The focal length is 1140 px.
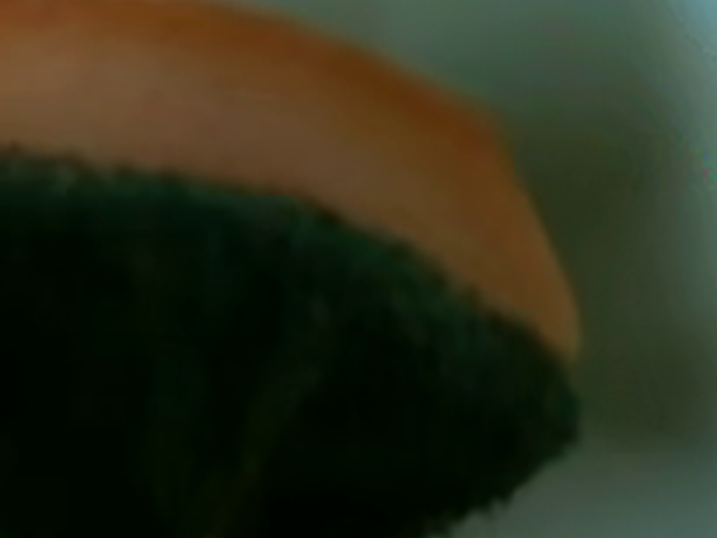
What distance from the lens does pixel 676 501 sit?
139 mm

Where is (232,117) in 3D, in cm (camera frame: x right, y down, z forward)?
(-1.1, -1.3, 9.9)

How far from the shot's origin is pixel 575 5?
0.374 feet

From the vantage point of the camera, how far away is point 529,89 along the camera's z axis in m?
0.12

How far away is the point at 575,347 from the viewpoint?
0.13 metres

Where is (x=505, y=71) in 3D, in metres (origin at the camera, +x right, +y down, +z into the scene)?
(0.013, -0.019, 0.114)

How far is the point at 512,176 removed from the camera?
0.390ft

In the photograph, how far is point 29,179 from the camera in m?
0.09

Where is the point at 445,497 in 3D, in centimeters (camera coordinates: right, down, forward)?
(0.8, 2.2, 11.9)

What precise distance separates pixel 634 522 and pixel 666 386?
0.051 feet

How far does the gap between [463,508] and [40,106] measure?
6.1cm

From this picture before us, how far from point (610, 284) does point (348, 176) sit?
3.6 cm

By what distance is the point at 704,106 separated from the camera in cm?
12.5

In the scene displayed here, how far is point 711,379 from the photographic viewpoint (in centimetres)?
13.7

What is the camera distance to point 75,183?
0.09 metres
